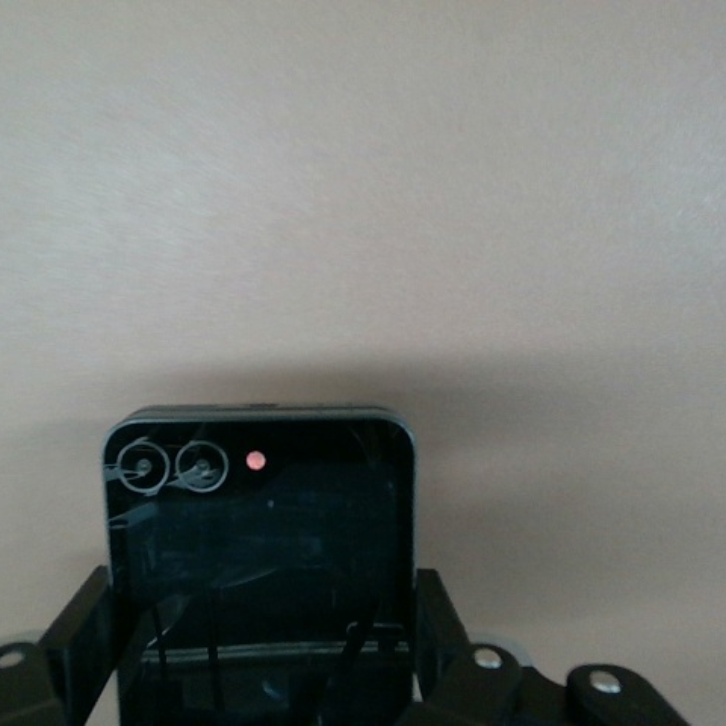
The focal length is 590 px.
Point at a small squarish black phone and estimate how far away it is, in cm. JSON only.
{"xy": [259, 522], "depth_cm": 13.6}
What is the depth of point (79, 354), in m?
0.192
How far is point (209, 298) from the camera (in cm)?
19.3
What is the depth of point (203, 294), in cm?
19.3
